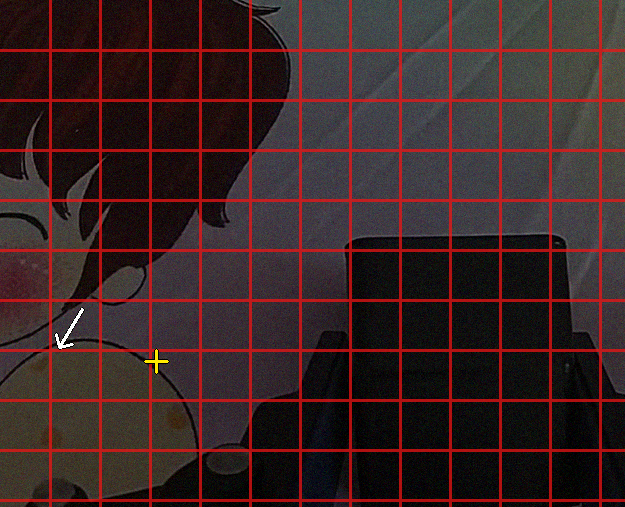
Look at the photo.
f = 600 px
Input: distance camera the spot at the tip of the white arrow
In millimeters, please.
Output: The spot at the tip of the white arrow sits about 130 millimetres away.
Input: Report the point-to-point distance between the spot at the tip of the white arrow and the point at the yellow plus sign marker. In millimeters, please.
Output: Roughly 25 millimetres.
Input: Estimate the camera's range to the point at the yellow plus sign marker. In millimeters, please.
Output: It's 127 millimetres away.
